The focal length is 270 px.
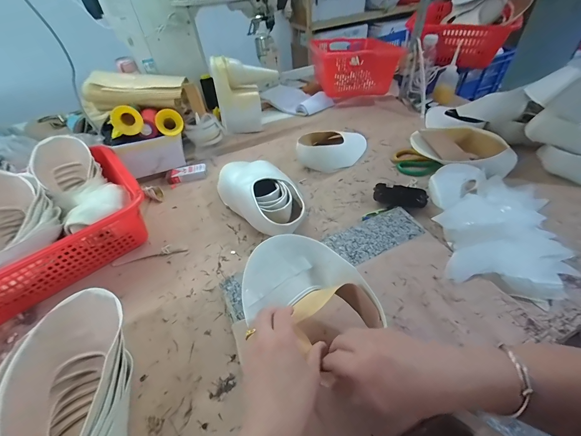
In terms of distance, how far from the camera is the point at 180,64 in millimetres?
834

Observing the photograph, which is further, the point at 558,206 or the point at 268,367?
the point at 558,206

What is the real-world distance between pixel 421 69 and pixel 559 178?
481 millimetres

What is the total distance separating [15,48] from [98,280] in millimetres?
2386

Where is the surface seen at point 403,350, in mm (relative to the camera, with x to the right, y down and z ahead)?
(109, 127, 255)

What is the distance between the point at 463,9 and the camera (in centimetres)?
88.9

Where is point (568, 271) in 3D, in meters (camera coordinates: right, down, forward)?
(0.459, 0.089, 0.438)

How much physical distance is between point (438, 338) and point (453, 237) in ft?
0.622

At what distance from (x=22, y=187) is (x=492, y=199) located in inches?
36.44

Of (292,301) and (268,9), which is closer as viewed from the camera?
(292,301)

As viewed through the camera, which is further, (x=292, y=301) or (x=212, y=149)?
(x=212, y=149)

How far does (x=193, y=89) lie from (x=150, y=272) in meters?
0.474

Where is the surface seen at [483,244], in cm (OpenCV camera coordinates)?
(33.6, 4.6, 46.1)

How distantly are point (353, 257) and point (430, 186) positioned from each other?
243 millimetres

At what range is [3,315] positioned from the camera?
449 millimetres

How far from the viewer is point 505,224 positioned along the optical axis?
48.8 centimetres

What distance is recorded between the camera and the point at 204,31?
0.961 meters

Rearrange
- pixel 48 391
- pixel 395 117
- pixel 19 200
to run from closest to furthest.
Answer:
pixel 48 391 < pixel 19 200 < pixel 395 117

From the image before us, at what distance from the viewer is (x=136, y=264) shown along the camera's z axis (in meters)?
0.527

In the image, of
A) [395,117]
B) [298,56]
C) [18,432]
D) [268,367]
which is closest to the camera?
[268,367]

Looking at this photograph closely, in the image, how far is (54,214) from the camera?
20.03 inches

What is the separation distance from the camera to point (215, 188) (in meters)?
0.676

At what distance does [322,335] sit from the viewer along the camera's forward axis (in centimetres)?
38.2
